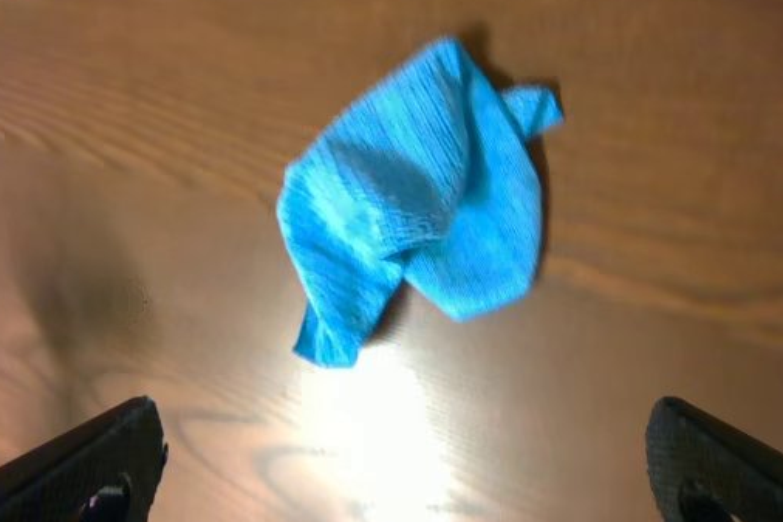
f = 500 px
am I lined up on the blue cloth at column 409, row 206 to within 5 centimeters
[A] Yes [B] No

A

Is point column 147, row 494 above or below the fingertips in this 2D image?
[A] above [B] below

B

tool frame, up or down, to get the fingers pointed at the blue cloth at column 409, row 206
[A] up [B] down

B

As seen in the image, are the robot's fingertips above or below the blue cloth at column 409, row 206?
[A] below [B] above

A

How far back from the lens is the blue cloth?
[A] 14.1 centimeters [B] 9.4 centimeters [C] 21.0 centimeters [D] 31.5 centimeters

D

